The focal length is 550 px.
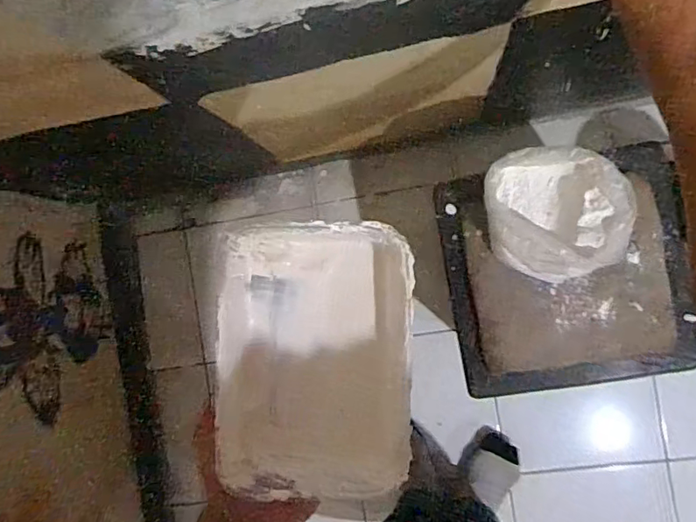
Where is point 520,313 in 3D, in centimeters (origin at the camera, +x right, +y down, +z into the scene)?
(21.8, 6.6, 69.3)

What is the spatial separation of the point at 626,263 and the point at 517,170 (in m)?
0.176

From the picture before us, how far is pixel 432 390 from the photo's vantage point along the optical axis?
112.3 centimetres

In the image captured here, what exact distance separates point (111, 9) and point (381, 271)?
0.992 feet

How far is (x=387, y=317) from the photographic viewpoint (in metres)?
0.369

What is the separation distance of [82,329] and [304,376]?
29.03 inches

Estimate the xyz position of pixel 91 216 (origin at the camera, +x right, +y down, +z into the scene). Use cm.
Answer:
(-43.4, -7.5, 92.8)

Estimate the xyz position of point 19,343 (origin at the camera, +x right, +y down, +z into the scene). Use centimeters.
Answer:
(-51.6, 13.0, 86.2)

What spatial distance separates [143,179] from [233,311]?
68.1 centimetres

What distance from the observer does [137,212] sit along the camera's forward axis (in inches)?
38.32

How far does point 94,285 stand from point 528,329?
29.04 inches

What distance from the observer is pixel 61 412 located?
90.5 cm

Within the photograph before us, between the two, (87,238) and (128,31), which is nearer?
(128,31)

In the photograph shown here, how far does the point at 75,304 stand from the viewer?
3.120ft

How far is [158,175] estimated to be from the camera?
3.149ft

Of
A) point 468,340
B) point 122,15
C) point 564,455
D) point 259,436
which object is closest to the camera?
point 259,436

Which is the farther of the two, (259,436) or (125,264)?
(125,264)

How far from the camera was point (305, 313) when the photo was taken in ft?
1.224

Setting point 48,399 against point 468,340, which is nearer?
point 468,340

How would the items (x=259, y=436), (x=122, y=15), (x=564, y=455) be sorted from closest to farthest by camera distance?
(x=259, y=436) < (x=122, y=15) < (x=564, y=455)

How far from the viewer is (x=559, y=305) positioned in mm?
686

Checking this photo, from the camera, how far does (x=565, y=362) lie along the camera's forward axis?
0.690m

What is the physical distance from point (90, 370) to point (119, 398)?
0.080 metres
